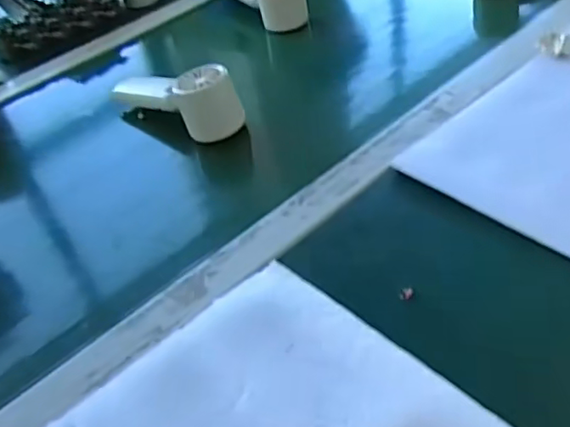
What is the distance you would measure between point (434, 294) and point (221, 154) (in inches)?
11.48

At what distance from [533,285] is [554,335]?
0.05 metres

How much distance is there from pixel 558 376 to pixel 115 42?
0.73m

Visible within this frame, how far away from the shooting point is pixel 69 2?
0.81m

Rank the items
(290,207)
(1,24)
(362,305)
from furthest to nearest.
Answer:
(1,24)
(290,207)
(362,305)

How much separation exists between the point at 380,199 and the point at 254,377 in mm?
190

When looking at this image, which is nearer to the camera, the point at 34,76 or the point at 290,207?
the point at 290,207

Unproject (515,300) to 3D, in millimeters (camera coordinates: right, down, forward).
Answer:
(148, 56, 394)

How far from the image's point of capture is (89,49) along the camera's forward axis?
838 mm

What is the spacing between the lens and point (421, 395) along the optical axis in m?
0.33

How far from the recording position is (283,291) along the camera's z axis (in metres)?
0.40

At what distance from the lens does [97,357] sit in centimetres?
42.0

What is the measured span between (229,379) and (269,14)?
19.81 inches

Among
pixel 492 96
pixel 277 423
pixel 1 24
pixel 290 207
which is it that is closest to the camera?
pixel 277 423

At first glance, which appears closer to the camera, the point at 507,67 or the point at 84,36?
the point at 507,67

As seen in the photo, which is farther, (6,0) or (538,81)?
(6,0)

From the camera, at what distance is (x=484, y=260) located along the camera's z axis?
430 millimetres

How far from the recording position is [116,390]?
36.1 cm

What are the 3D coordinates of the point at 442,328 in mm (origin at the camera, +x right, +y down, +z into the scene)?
(95, 69, 372)

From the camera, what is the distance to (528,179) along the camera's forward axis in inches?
18.64

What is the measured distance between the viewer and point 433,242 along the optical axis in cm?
44.8

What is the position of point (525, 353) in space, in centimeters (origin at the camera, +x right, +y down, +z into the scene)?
(14.0, 8.1, 35.5)

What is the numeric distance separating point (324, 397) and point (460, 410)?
7.3 cm
